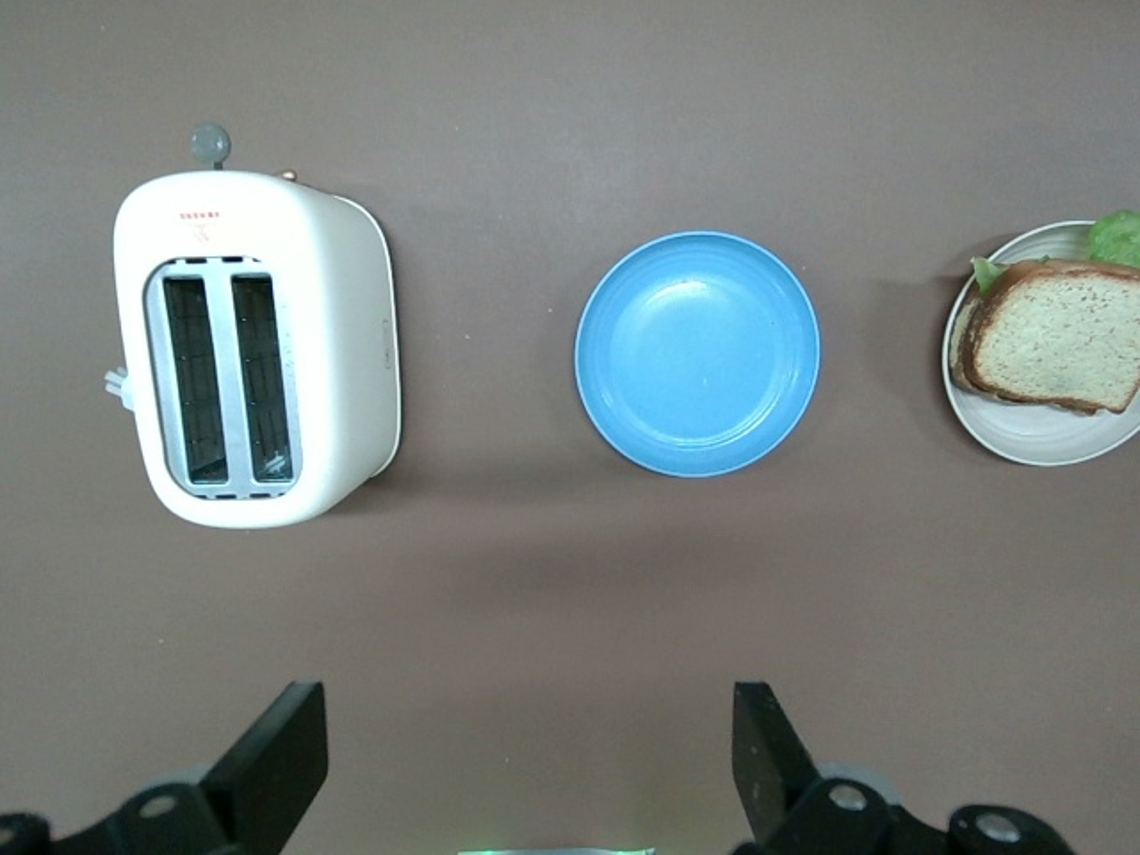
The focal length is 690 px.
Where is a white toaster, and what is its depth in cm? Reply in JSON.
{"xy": [259, 382], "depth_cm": 45.7}
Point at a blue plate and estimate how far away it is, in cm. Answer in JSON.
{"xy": [699, 333], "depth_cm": 57.4}
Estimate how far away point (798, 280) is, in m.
0.57
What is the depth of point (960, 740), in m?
0.65
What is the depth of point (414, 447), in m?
0.60
